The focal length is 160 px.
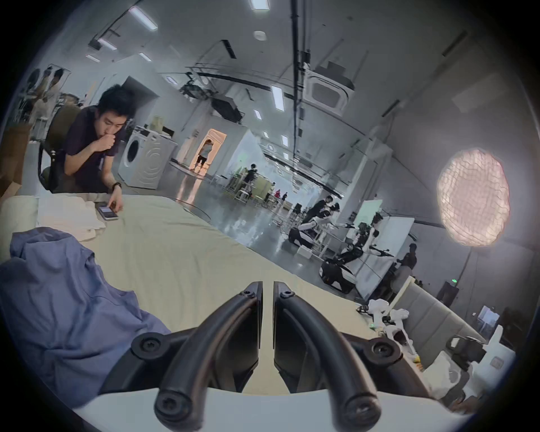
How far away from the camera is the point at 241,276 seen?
25.70 inches

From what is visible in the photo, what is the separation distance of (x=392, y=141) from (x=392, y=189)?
2.454 metres

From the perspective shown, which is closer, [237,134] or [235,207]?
[235,207]

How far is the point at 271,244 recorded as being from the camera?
316.6 centimetres

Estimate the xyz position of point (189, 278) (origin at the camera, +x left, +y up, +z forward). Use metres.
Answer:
(0.267, -0.206, 0.460)

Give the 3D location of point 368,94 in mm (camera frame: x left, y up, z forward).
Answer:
(-2532, 3141, 2794)

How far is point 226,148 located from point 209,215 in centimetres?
480.7

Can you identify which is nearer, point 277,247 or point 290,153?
point 277,247

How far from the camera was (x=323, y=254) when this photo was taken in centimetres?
376.0

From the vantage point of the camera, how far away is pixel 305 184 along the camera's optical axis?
6942 mm

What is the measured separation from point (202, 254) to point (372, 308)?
1.058 metres

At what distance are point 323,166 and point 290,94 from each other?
3.920 metres

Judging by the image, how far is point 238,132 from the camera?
6.398 metres

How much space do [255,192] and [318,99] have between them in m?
4.559

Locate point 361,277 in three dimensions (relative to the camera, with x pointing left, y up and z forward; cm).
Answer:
(-194.1, -130.2, 287.3)

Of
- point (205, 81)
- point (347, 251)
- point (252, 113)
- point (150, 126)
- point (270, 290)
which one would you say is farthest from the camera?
point (252, 113)

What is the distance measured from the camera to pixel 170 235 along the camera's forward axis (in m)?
0.618

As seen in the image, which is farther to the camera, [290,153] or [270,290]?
[290,153]

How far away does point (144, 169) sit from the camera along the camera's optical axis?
1772 mm

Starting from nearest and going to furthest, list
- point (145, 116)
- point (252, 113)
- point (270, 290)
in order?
point (270, 290), point (145, 116), point (252, 113)

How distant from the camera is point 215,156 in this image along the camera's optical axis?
255.30 inches

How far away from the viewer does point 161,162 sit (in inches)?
77.58

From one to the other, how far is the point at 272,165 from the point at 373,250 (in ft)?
19.485
